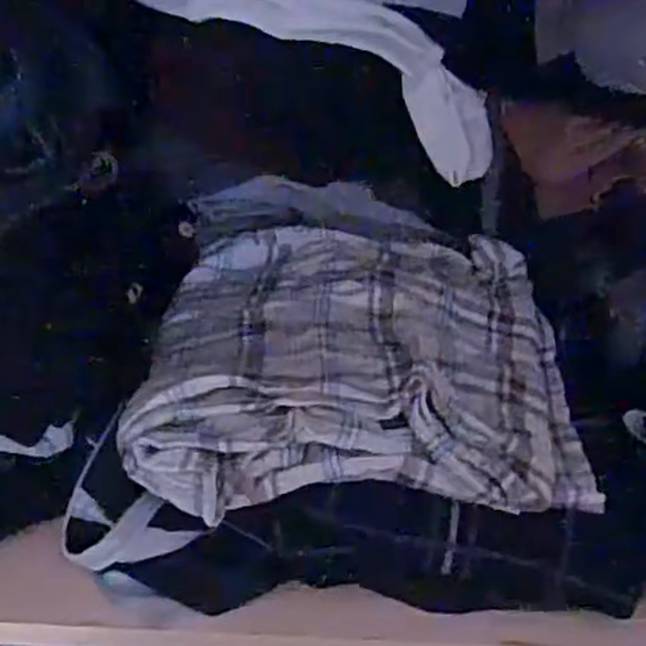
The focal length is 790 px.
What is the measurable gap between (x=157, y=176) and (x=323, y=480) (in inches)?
10.53

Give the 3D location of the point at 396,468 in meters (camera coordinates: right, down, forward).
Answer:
(0.036, 0.070, 0.386)

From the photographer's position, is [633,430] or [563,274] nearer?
[633,430]

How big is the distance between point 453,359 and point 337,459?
0.322 ft

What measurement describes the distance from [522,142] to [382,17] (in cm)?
12.4

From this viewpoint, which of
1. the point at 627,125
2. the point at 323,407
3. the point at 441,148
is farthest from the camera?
the point at 441,148

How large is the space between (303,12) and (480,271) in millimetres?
207

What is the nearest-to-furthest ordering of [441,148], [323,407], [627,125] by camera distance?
[323,407] → [627,125] → [441,148]

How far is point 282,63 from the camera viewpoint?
54.9cm

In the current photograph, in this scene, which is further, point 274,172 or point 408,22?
point 274,172

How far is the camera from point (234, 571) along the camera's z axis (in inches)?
15.45

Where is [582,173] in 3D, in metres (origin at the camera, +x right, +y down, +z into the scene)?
(0.162, -0.093, 0.497)

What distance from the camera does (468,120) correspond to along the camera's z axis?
0.533 m

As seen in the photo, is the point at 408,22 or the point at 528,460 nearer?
the point at 528,460

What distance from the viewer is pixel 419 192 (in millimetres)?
576

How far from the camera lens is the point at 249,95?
0.555 metres

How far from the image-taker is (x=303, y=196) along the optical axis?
0.581m

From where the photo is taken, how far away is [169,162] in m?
0.551

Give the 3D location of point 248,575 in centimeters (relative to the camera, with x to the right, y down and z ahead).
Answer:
(-3.7, 12.4, 39.1)

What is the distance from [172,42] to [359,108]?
13.7 cm

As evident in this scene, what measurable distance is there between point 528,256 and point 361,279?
0.118m

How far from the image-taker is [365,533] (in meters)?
0.387

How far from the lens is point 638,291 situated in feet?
1.582
